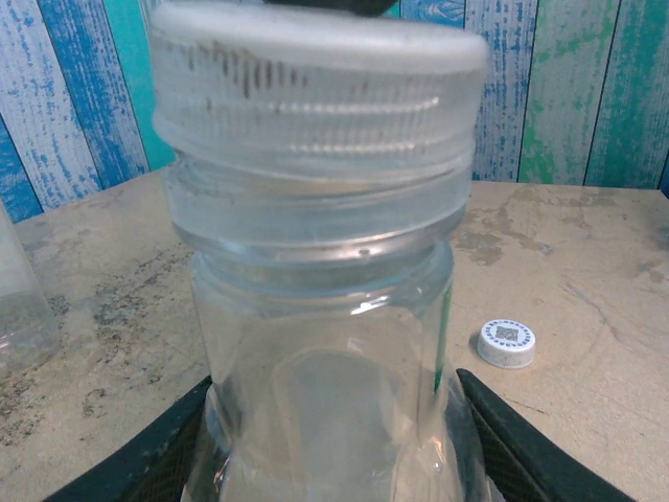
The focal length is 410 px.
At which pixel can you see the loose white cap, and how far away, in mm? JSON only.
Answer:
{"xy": [507, 341], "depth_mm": 224}

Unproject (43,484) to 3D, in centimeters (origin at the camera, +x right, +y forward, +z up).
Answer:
(-13.0, 17.9, -10.3)

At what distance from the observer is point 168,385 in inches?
9.02

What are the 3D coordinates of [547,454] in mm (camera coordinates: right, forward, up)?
(34, 65, -32)

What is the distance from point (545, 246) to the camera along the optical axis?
34.8 centimetres

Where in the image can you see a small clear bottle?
[329,357]

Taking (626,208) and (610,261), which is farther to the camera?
(626,208)

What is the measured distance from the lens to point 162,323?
0.930ft

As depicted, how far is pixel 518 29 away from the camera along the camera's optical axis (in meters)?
0.482

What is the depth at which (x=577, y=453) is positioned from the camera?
6.87 inches

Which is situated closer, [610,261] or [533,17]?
[610,261]

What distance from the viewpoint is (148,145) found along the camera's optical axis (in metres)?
0.683

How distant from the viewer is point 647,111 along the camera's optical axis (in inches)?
18.52

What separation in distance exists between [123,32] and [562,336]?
710mm

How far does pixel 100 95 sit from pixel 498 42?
0.555 meters

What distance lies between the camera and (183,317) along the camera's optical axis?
11.36 inches

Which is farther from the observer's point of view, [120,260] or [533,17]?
[533,17]

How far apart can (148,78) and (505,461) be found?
76.1 cm

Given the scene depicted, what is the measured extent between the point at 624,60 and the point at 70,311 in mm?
608
